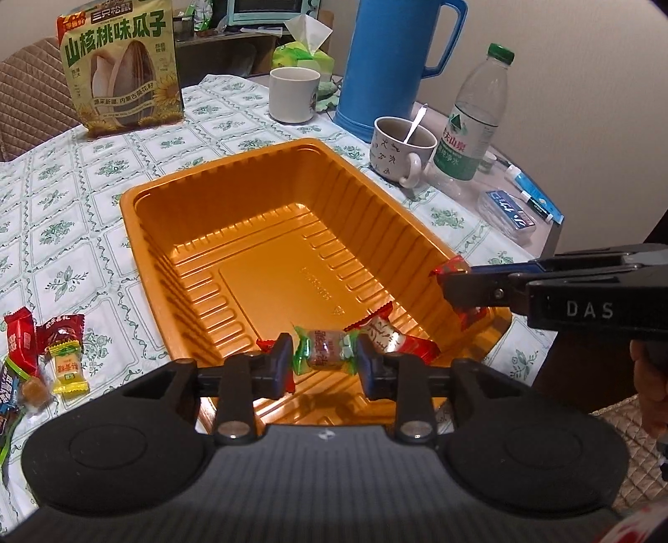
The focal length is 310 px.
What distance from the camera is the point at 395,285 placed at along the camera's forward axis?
0.276 m

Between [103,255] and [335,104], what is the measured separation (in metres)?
0.478

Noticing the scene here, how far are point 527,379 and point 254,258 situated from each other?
29.2cm

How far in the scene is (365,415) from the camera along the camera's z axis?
20.6cm

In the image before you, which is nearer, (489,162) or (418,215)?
(418,215)

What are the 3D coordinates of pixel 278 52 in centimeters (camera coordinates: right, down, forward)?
(-11.3, -50.6, 61.4)

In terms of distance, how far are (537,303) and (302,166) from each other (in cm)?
27.3

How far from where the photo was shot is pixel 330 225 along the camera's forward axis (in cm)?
32.3

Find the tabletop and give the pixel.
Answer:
(84, 175)

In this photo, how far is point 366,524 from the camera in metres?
0.036

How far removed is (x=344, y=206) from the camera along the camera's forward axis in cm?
30.4

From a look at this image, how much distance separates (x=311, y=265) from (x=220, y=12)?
1213mm

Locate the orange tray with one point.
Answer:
(138, 200)

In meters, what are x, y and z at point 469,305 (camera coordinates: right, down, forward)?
(0.084, 0.024, 0.168)

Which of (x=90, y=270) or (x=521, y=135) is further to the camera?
(x=521, y=135)

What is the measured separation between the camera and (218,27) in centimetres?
90.3

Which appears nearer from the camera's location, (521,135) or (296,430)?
(296,430)

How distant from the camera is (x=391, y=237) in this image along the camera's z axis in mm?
270

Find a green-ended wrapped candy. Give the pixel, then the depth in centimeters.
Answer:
(326, 353), 14.7 centimeters

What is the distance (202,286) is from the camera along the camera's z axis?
25.7cm
